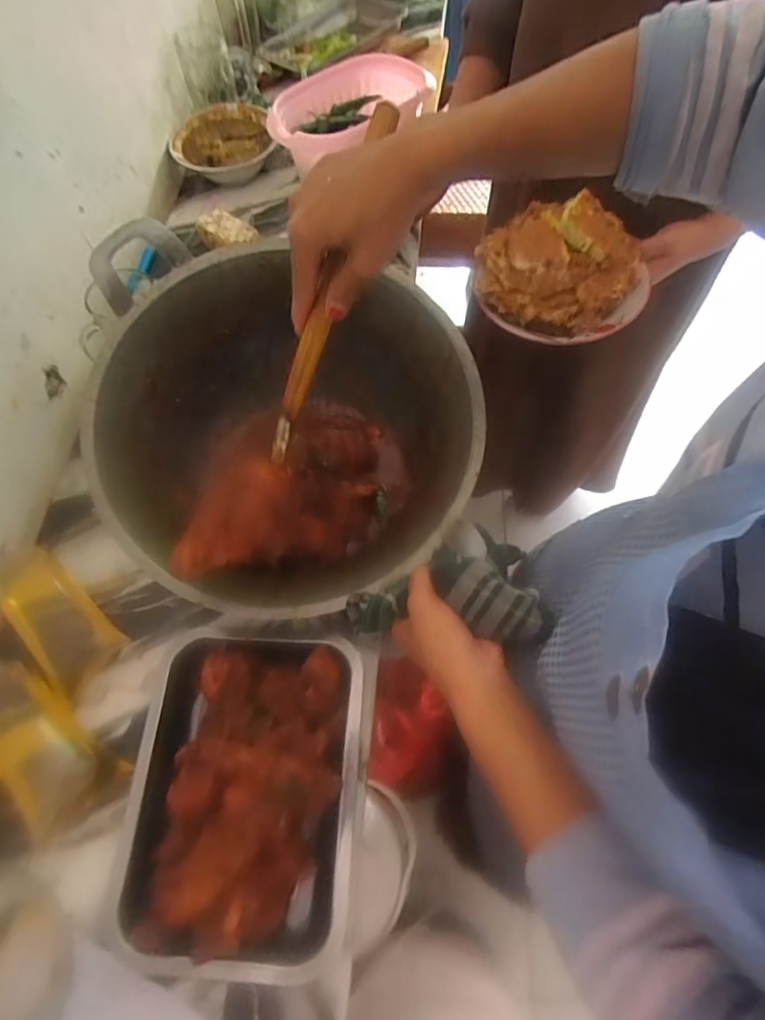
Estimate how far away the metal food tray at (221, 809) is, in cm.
46.7
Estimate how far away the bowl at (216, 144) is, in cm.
88.7
